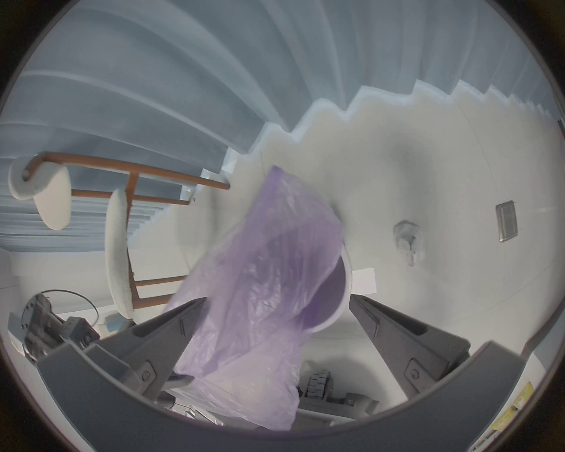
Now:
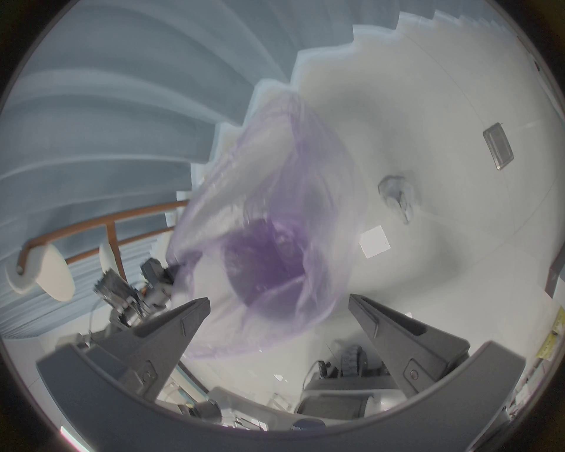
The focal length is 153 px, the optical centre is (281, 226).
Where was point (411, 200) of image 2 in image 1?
[420, 247]
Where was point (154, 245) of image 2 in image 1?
[157, 213]
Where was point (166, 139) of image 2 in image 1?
[219, 117]
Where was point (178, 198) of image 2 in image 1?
[202, 175]
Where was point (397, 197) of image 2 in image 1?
[409, 240]
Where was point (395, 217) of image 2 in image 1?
[400, 258]
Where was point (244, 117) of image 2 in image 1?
[295, 125]
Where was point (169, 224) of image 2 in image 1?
[181, 198]
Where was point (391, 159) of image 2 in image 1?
[412, 206]
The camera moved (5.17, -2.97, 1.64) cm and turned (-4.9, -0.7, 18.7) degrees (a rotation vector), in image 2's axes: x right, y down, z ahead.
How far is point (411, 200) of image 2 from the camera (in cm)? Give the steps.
Same point in image 1: (420, 247)
Lens distortion: too large to triangulate
Depth ~ 27.1 cm
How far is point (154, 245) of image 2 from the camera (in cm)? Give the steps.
Same point in image 1: (157, 213)
Lens distortion: too large to triangulate
Depth ~ 95.5 cm
